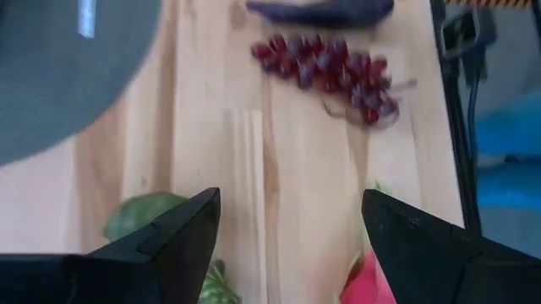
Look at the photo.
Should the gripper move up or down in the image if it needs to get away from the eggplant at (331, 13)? down
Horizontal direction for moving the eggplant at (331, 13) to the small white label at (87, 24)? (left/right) left
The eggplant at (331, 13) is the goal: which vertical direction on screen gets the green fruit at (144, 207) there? up
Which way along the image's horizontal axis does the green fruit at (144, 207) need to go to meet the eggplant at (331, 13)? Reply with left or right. right
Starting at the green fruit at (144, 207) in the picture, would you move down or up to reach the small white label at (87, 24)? up
